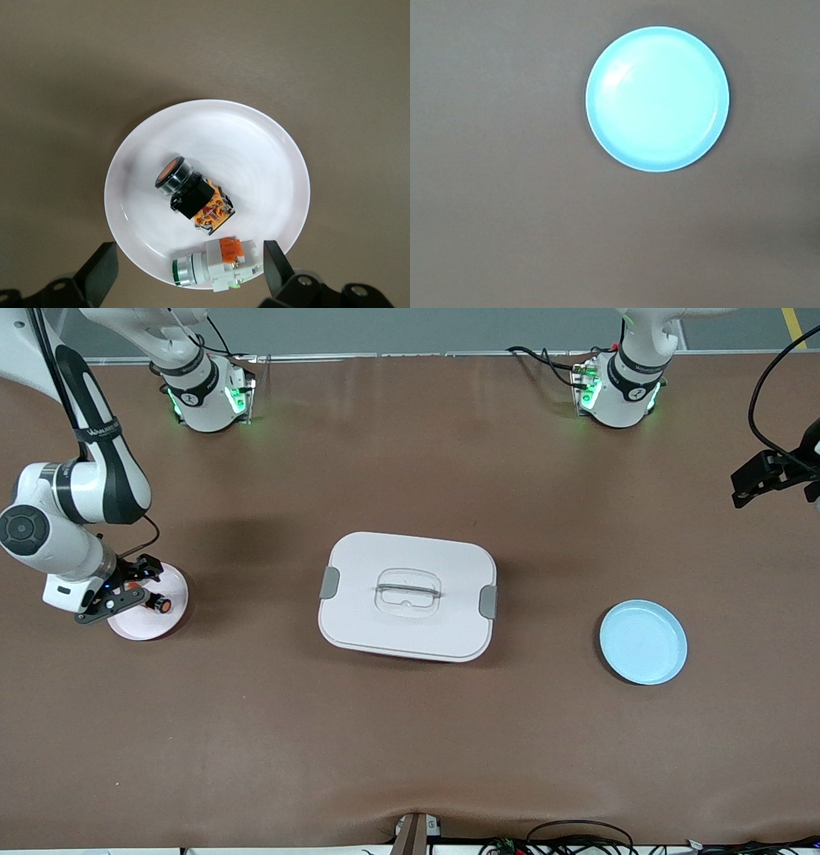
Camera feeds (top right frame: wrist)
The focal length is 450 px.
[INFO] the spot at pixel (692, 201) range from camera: 60.7 centimeters.
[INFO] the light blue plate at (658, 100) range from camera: 59.4 centimeters.
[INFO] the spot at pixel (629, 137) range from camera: 60.5 centimeters.
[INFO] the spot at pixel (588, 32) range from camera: 60.2 centimeters.
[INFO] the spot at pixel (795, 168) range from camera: 58.5 centimeters.
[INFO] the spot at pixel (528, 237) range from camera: 64.4 centimeters.
